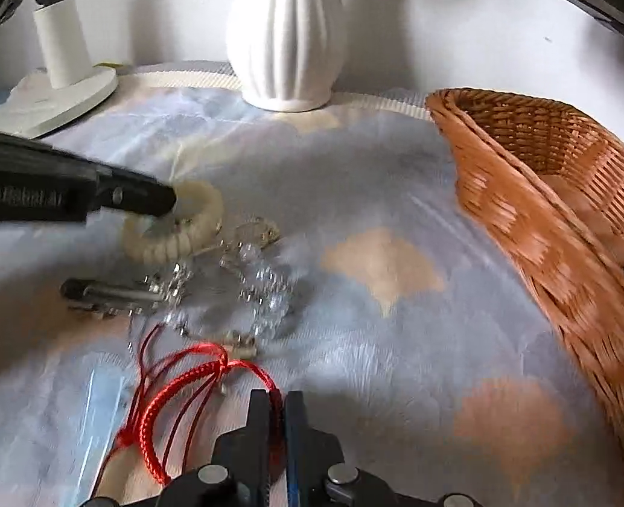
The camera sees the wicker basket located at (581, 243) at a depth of 0.11 meters.
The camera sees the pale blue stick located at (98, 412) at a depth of 0.11 meters.
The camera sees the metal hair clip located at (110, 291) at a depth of 0.15 meters.
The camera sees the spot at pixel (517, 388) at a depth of 0.14 meters.
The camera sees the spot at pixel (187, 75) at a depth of 0.33 meters.
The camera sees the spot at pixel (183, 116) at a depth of 0.27 meters.
